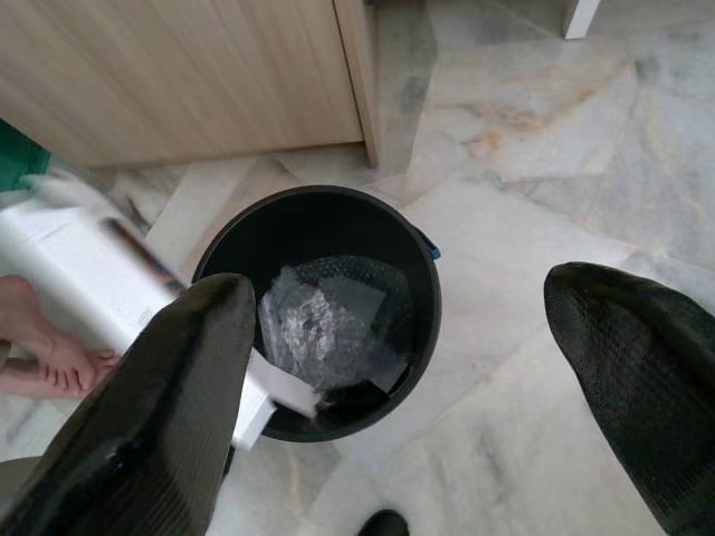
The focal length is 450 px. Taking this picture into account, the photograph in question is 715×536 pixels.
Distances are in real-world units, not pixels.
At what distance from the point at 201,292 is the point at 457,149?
80.3 centimetres

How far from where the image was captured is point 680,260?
71.8 centimetres

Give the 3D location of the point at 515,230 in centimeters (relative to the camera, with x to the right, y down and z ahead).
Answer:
(27.4, -5.9, 77.3)

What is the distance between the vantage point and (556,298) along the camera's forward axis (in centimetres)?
9.6

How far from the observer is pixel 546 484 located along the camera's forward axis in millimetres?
667

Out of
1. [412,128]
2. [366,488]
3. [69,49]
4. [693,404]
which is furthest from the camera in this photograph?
[412,128]

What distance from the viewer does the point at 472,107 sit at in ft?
2.77

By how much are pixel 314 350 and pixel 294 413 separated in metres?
0.10

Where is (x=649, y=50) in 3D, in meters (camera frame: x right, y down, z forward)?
(0.535, -0.389, 0.820)

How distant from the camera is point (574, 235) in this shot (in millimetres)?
755

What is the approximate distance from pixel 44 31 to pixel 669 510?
0.74m

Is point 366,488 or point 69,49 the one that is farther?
point 366,488

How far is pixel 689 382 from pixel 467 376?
0.69 m

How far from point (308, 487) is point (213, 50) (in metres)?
0.65

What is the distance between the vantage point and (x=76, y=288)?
35.6 cm

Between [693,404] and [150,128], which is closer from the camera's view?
[693,404]

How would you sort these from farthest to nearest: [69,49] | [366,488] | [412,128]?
[412,128] → [366,488] → [69,49]

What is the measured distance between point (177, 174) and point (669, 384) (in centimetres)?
95.9

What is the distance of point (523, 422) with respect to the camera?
69.3 cm

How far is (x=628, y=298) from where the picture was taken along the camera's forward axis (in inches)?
2.90

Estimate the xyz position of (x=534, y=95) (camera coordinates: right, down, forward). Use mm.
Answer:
(331, -312, 831)

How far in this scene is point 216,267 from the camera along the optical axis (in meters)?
0.58

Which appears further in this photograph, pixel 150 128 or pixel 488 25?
pixel 488 25
